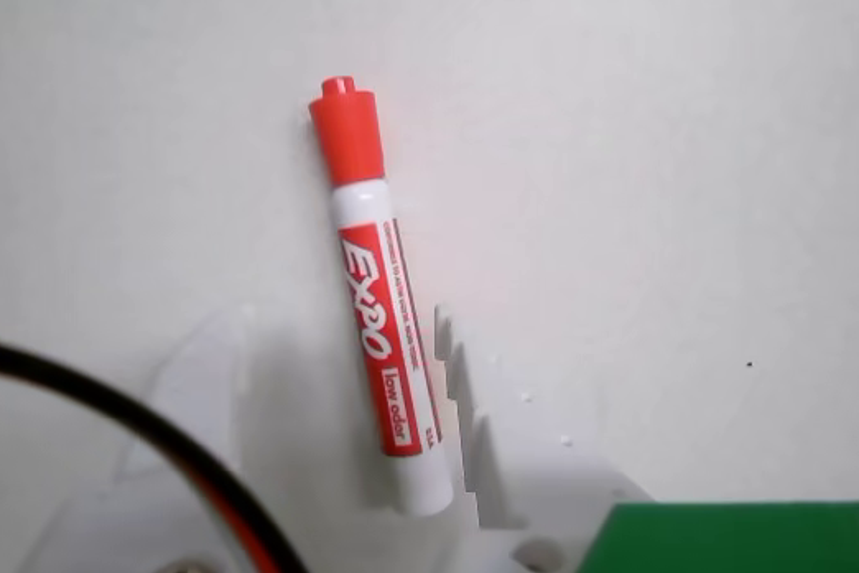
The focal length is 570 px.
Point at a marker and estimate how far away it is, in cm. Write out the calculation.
Location: (343, 114)
Edges: (336, 78), (424, 514)
Size in the image = sqrt((424 - 336)^2 + (514 - 78)^2) = 445 px
True size: about 12.0 cm
Distance from the camera = focal length * true size / size in the image = 570 * 12.0 / 445 = 15.4 cm
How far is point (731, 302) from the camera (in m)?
0.163
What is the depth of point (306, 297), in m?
0.174
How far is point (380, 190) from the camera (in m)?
0.154
